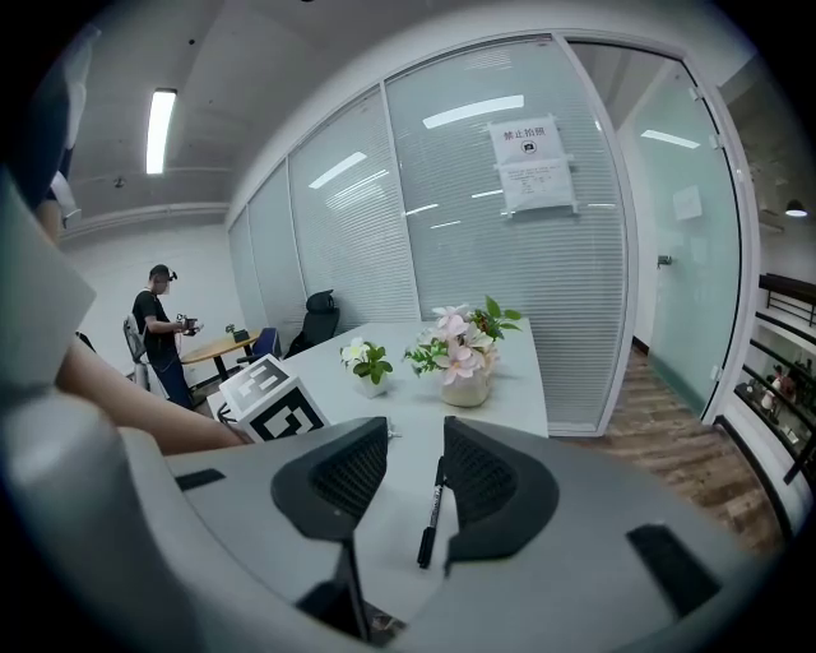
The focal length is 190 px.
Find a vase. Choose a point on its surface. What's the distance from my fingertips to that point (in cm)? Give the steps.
Where the fingertips would meet: pixel (401, 414), depth ≈ 10.7 cm
Vase: pixel (466, 393), depth ≈ 35.3 cm
Forward = object depth − fingertip depth = 35.3 − 10.7 = 24.6 cm
Right of the fingertips ≈ 10.9 cm
Down from the fingertips ≈ 8.2 cm
Total distance = √(forward² + right² + down²) = √(24.6² + 10.9² + 8.2²) = 28.1 cm
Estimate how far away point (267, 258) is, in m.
1.81
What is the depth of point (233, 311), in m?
2.50
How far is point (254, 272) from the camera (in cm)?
205.6
